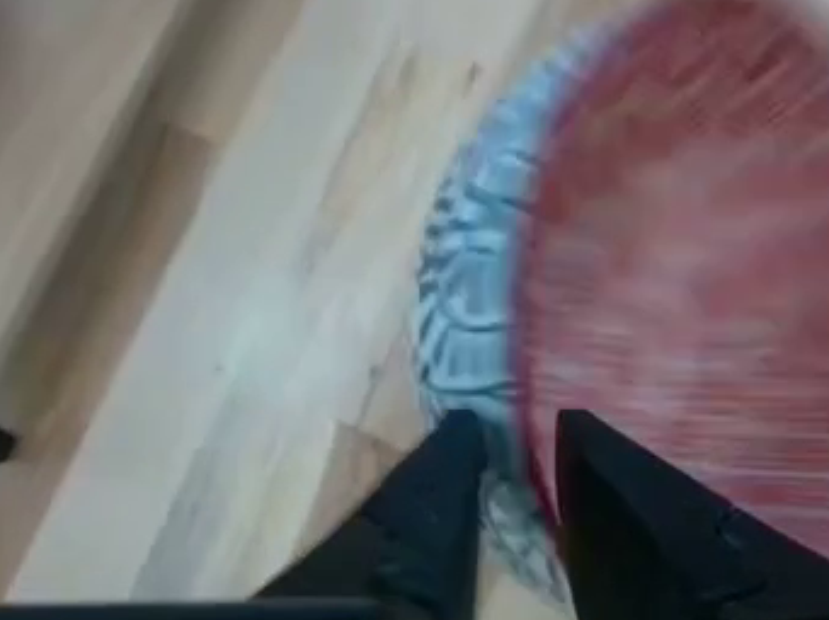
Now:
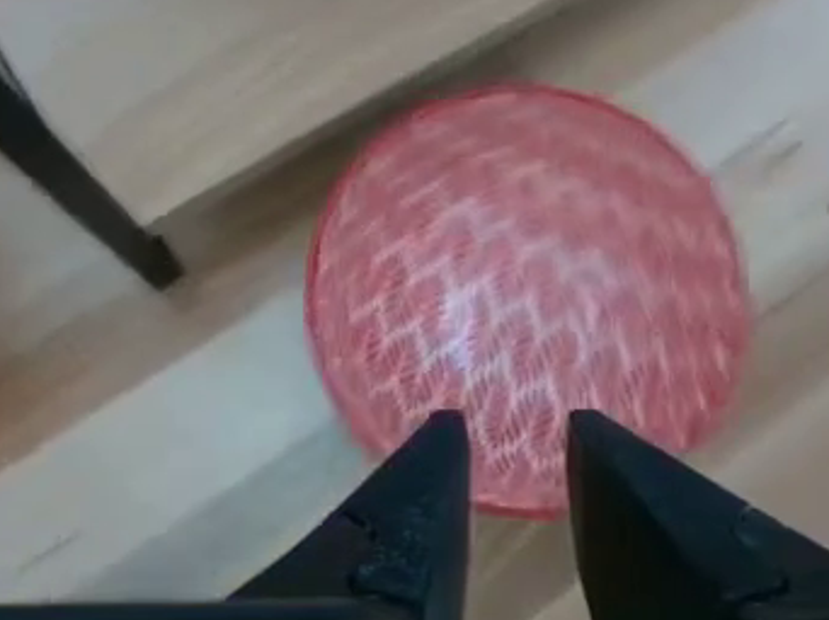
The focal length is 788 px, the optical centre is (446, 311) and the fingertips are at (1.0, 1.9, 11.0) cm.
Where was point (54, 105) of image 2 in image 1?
out of view
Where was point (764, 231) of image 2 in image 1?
[425, 139]
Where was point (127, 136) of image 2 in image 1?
out of view
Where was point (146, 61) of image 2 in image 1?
out of view
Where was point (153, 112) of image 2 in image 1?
out of view
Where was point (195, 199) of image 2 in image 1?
out of view
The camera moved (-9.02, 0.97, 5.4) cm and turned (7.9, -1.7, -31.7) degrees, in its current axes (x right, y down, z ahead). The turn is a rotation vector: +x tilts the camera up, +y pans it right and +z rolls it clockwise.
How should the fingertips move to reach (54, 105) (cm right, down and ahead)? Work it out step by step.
Same point in image 1: out of view, so can't triangulate
Depth ≈ 22.8 cm
Right of the camera = (x - centre x) * depth / focal length = (54 - 446) * 22.8 / 788 = -11.3 cm
Down from the camera = (y - centre y) * depth / focal length = (105 - 311) * 22.8 / 788 = -6.0 cm
From the fingertips = (right, down, depth) - fingertips = (-11.3, -6.0, 22.8) - (1.0, 1.9, 11.0) = (-12.3, -7.9, 11.8) cm
Between the fingers? no
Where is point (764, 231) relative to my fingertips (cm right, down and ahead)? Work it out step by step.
Same point in image 1: (425, 139)
Lens distortion: small
With the camera's turn undone = (425, 139) rotated by (-7.9, 1.7, 31.7) degrees = (510, 265)
Parallax in x = 510 - 764 = -254 px
Pixels from centre = 510 - 446 = 64 px
Depth = (focal length * move right - pixels from centre * move ahead) / parallax = (788 * (-9.02) - 64 * 5.4) / (-254) = (-7107.76 - 345.6) / (-254) = -7453.36 / (-254) = 29.3 cm
Right of the camera = (x - centre x) * depth / focal length = (764 - 446) * 29.3 / 788 = 11.8 cm
Down from the camera = (y - centre y) * depth / focal length = (231 - 311) * 29.3 / 788 = -3.0 cm
From the fingertips = (right, down, depth) - fingertips = (11.8, -3.0, 29.3) - (1.0, 1.9, 11.0) = (10.8, -4.9, 18.3) cm
Between the fingers? no
